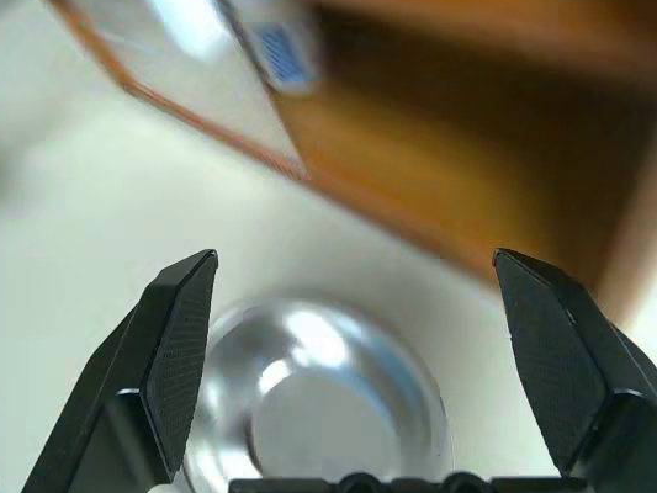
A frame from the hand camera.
**Question:** pixel column 565, row 382 further than 20 centimetres from cam
Yes or no?
**Answer:** No

**Question:** Measure the straight-line distance from pixel column 363, row 173 to pixel column 565, row 382. Use cm.
**Answer:** 22.7 centimetres

**Question:** So how far is pixel column 440, row 290 from pixel column 359, row 302, in cm?
**Answer:** 4.7 centimetres

**Question:** What's the range from the camera to pixel column 618, row 387, in cm?
**Answer:** 6.9 centimetres

